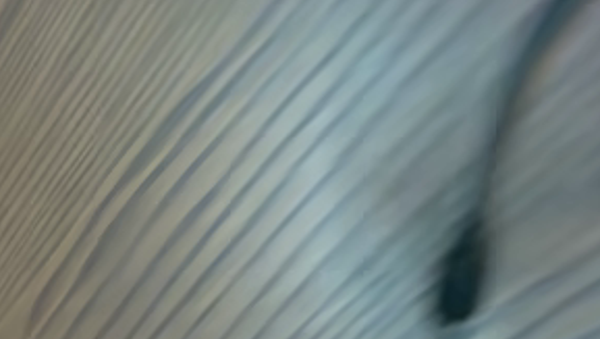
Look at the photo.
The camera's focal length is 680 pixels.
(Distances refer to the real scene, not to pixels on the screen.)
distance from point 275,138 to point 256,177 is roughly 1.6cm
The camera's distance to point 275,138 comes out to 24.4cm.
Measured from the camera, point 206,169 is 25.4cm away.
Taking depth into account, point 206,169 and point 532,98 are 11.4cm apart.
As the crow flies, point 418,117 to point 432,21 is 3.0cm.
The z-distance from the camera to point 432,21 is 22.4cm.
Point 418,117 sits 22.9cm from the camera.
